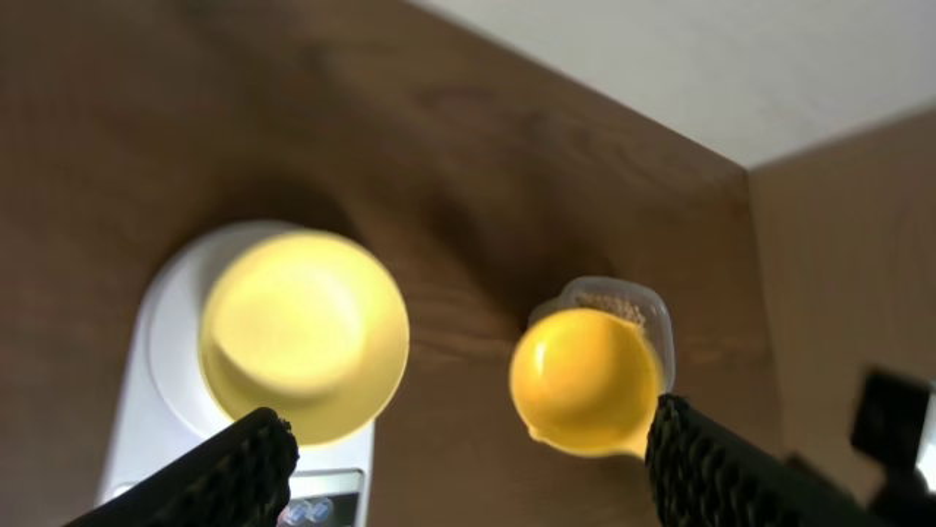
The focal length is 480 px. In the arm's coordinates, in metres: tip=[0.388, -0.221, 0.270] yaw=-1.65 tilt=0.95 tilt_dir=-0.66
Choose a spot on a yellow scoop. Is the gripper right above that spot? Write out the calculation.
Yellow scoop: at (587, 379)
Going straight down, the gripper lands at: (212, 410)
Error right in the picture ≈ 0.123 m
Error up in the picture ≈ 0.018 m
Picture right, in the arm's axes = (cos(yaw), sin(yaw)) = (cos(-1.65), sin(-1.65)) = (-0.079, -0.997)
Picture up, in the arm's axes = (-sin(yaw), cos(yaw)) = (0.997, -0.079)
Move = error right × picture right + error up × picture up = 0.123 × (-0.079, -0.997) + 0.018 × (0.997, -0.079) = (0.008, -0.124) m
New position = tip + move = (0.388, -0.221) + (0.008, -0.124) = (0.396, -0.345) m
Distance to move = √(0.008² + (-0.124)²) = 0.124 m
Lined up (within 0.02 m)? 0.124 ≥ 0.02, so no
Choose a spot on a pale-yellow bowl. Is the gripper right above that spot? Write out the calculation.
Pale-yellow bowl: at (303, 346)
Going straight down, the gripper lands at: (212, 410)
Error right in the picture ≈ 0.040 m
Error up in the picture ≈ 0.041 m
Picture right, in the arm's axes = (cos(yaw), sin(yaw)) = (cos(-1.65), sin(-1.65)) = (-0.079, -0.997)
Picture up, in the arm's axes = (-sin(yaw), cos(yaw)) = (0.997, -0.079)
Move = error right × picture right + error up × picture up = 0.040 × (-0.079, -0.997) + 0.041 × (0.997, -0.079) = (0.038, -0.043) m
New position = tip + move = (0.388, -0.221) + (0.038, -0.043) = (0.426, -0.264) m
Distance to move = √(0.038² + (-0.043)²) = 0.057 m
Lined up (within 0.02 m)? 0.057 ≥ 0.02, so no
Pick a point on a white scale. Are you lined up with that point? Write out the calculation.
White scale: at (170, 416)
Going straight down, the gripper lands at: (212, 410)
Error right in the picture ≈ -0.025 m
Error up in the picture ≈ -0.003 m
Picture right, in the arm's axes = (cos(yaw), sin(yaw)) = (cos(-1.65), sin(-1.65)) = (-0.079, -0.997)
Picture up, in the arm's axes = (-sin(yaw), cos(yaw)) = (0.997, -0.079)
Move = error right × picture right + error up × picture up = -0.025 × (-0.079, -0.997) + (-0.003) × (0.997, -0.079) = (-0.001, 0.025) m
New position = tip + move = (0.388, -0.221) + (-0.001, 0.025) = (0.387, -0.196) m
Distance to move = √((-0.001)² + 0.025²) = 0.025 m
Lined up (within 0.02 m)? 0.025 ≥ 0.02, so no
